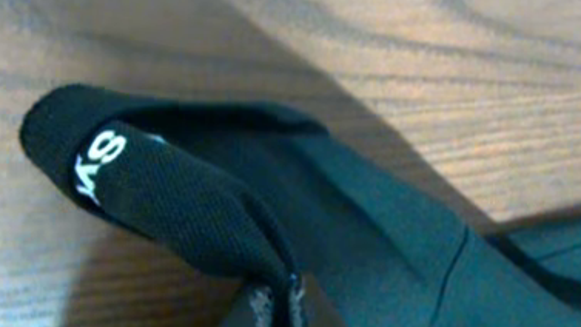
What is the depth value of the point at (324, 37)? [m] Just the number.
0.226
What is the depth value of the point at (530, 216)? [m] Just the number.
0.264
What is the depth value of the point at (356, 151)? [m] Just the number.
0.231
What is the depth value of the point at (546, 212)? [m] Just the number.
0.267
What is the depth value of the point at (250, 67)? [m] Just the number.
0.216
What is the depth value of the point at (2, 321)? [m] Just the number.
0.190
